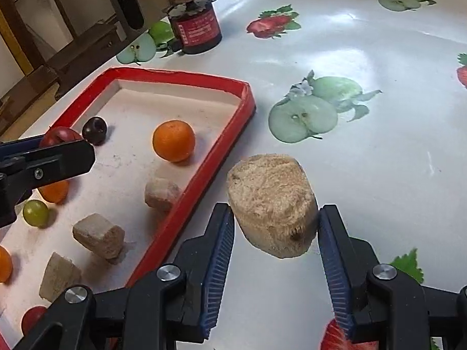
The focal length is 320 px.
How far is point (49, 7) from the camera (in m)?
1.52
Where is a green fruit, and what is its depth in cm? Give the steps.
Location: (295, 119)
Edges: (269, 128), (333, 107)
Span in pixels = √((333 - 269)² + (128 - 107)²) = 67 px
True span ≈ 5.8 cm
Depth = focal length × true span / span in pixels = 320 × 5.8 / 67 = 27.7 cm
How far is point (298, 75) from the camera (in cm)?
30.8
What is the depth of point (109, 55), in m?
1.11
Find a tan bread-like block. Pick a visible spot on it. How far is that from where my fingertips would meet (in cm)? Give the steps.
Where the fingertips would meet: at (276, 218), depth ≈ 12.9 cm
Tan bread-like block: at (272, 200), depth ≈ 11.0 cm
Ahead = object depth - fingertip depth = 11.0 - 12.9 = -1.9 cm
Right of the fingertips ≈ -0.2 cm
Down from the fingertips ≈ -1.2 cm
Total distance = √(ahead² + right² + down²) = √((-1.9)² + (-0.2)² + (-1.2)²) = 2.3 cm
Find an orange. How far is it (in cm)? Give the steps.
Location: (172, 140)
Edges: (173, 120), (173, 162)
Span in pixels = 162 - 120 = 42 px
True span ≈ 3.3 cm
Depth = focal length × true span / span in pixels = 320 × 3.3 / 42 = 25.1 cm
